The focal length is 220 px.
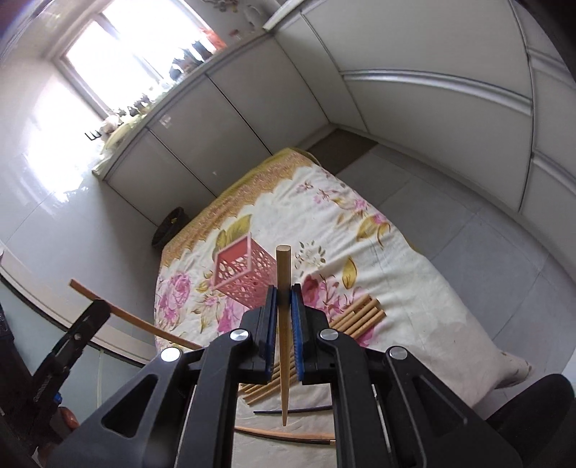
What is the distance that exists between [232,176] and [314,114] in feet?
1.96

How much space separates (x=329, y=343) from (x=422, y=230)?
2.212ft

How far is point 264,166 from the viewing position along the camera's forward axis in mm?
684

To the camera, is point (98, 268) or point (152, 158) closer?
point (98, 268)

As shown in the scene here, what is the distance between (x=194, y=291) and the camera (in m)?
0.51

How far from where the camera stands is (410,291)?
0.800 feet

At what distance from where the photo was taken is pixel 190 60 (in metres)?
1.08

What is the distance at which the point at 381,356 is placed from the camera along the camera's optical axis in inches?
2.73

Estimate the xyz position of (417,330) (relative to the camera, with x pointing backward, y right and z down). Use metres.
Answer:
(-0.210, 0.156, 0.108)

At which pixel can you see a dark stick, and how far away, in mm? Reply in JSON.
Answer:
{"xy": [306, 410], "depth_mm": 220}

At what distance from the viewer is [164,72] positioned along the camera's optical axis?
114.7cm

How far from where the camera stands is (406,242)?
0.29 meters

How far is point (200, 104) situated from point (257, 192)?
2.328 feet

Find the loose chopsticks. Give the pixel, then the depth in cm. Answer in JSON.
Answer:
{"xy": [360, 315], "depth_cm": 26.4}

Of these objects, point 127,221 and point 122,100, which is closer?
point 127,221

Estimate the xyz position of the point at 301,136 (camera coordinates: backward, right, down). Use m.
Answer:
(-1.200, 0.102, -0.597)

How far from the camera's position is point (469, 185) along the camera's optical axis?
0.51 meters

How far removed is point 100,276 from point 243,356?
89.8cm

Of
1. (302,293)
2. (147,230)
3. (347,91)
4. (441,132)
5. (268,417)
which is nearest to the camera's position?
(268,417)
